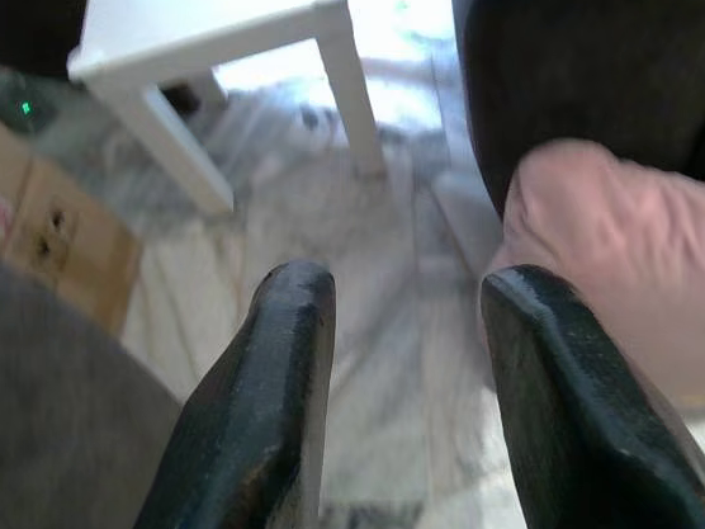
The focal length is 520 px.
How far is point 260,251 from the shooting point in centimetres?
89.2

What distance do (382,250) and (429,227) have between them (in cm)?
8.6

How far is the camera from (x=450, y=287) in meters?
0.794

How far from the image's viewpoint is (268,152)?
984 mm

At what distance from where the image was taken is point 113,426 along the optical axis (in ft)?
1.770

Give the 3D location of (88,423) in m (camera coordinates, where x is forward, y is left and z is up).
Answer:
(0.505, 0.253, -0.151)

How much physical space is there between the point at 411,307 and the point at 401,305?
0.016 meters

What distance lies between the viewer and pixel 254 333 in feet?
0.234

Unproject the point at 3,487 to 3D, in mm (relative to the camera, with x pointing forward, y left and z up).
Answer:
(413, 270, -173)

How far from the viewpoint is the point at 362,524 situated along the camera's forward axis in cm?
66.8

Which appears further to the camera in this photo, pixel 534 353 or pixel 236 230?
pixel 236 230

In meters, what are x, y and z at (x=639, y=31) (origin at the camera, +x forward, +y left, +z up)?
(0.346, -0.202, 0.164)

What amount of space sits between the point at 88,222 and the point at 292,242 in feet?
1.062

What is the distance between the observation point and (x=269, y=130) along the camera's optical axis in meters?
1.009

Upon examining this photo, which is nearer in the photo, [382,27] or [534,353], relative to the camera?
[534,353]

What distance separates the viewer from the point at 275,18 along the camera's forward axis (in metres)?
0.608

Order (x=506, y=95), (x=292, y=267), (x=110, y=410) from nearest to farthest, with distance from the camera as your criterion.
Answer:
(x=292, y=267) → (x=506, y=95) → (x=110, y=410)

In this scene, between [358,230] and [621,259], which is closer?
[621,259]

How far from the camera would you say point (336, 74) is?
27.65 inches

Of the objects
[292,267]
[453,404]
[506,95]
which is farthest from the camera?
[453,404]

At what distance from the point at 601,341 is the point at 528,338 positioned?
1.0 cm

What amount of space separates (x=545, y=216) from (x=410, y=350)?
1.163 ft
